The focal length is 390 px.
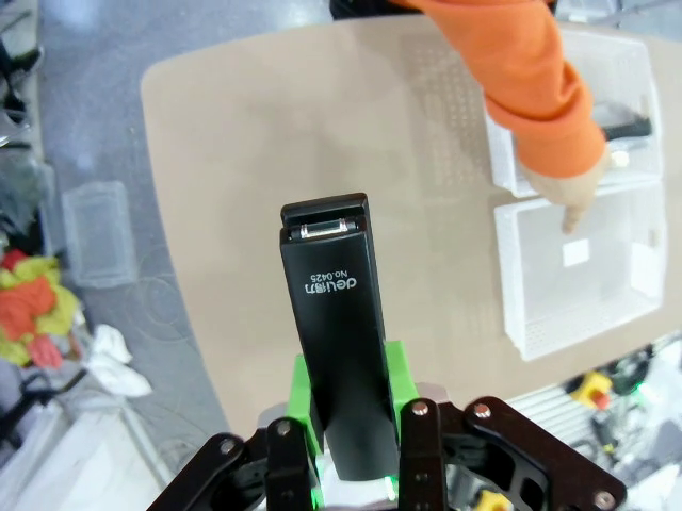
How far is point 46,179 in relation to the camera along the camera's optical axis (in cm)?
119.9

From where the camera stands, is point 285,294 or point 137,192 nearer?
point 285,294

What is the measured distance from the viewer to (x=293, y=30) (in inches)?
16.67

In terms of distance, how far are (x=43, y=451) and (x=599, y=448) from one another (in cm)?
202.7

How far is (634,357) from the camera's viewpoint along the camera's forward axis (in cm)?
72.5

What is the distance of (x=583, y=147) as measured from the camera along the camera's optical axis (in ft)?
0.930

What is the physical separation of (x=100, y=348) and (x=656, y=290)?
70.65 inches

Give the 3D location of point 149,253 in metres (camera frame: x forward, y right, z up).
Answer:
(1.346, -0.727, 0.029)

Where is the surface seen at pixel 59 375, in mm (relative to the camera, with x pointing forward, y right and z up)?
(1371, -1281, -516)

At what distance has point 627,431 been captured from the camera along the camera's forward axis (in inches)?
30.20

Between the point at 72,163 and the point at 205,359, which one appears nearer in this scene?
the point at 205,359

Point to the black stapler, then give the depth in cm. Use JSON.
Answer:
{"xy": [341, 341], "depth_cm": 11.8}

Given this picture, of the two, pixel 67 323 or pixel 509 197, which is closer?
pixel 509 197

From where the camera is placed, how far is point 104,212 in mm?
1295

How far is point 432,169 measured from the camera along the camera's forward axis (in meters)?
0.479

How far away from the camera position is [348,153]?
1.528ft

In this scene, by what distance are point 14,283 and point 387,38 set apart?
1526 millimetres

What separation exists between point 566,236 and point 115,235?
145.5 cm
